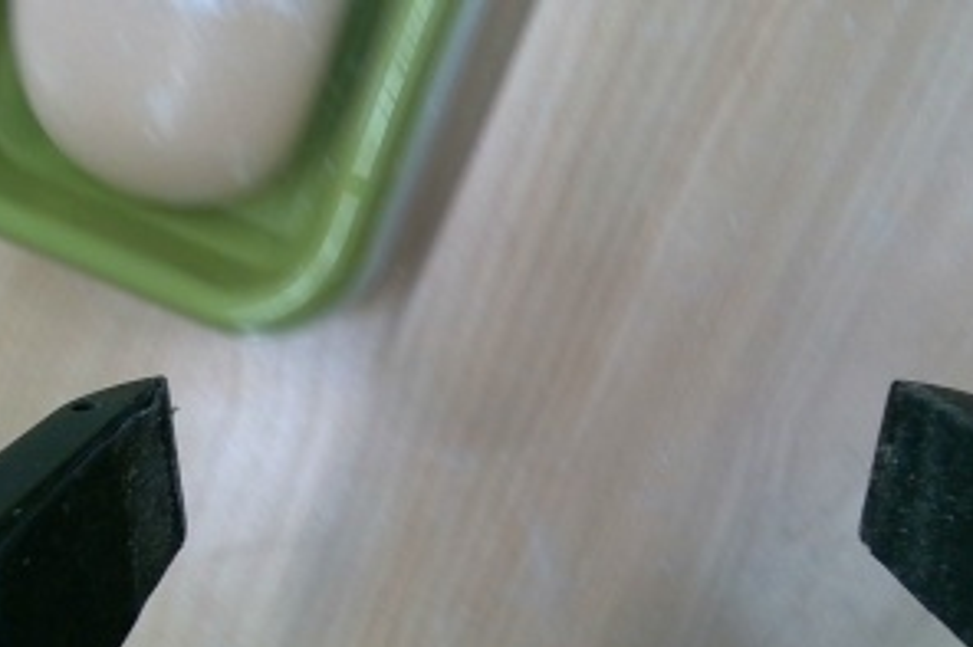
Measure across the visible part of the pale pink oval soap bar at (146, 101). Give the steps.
Real span ≈ 4.9 cm
Edge pixels: (31, 101), (313, 101)
Span in the image = 313 - 31 = 282 px
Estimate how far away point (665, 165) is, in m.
0.145
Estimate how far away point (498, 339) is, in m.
0.156
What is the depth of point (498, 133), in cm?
14.7
